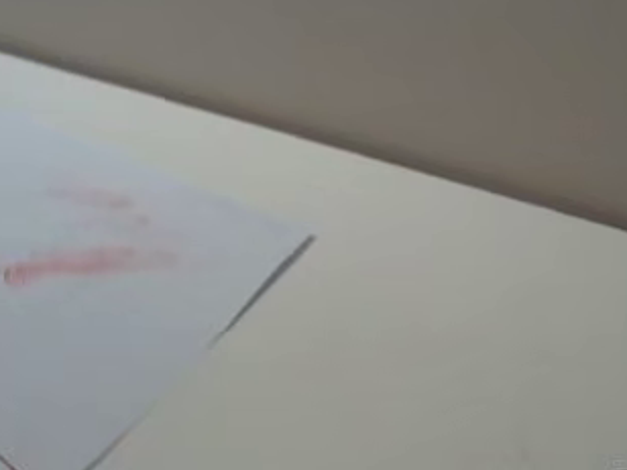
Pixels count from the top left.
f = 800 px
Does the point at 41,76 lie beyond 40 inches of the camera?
No
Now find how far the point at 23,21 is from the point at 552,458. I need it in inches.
16.0
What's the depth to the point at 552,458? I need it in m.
0.305
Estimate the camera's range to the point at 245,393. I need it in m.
0.326
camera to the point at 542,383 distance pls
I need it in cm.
33.5
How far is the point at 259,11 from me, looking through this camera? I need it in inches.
18.0
